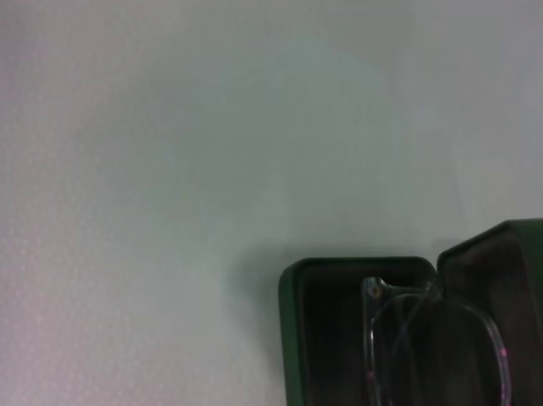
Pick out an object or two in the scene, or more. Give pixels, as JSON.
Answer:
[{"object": "green glasses case", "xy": [297, 342]}, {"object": "clear glasses", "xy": [434, 351]}]

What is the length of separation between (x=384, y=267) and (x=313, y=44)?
4.67 inches

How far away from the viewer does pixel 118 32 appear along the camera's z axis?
0.236 m

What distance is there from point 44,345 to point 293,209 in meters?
0.112

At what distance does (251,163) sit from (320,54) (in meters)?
0.073

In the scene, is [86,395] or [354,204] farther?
[354,204]

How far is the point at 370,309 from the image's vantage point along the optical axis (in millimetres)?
217

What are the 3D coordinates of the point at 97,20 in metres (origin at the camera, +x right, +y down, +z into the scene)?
(-0.075, -0.079, 0.234)

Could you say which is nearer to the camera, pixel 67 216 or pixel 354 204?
pixel 67 216

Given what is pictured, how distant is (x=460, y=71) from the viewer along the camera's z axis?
29.5 cm

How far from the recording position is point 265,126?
0.807ft

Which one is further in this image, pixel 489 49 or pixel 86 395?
pixel 489 49

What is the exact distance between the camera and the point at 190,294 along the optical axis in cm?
21.2

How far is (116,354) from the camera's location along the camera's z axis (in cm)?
19.7

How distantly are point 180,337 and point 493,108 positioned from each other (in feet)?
0.683

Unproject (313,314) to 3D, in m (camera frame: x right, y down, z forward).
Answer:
(0.017, 0.044, 0.212)

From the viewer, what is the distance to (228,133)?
0.239 m

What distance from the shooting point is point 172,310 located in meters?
0.207
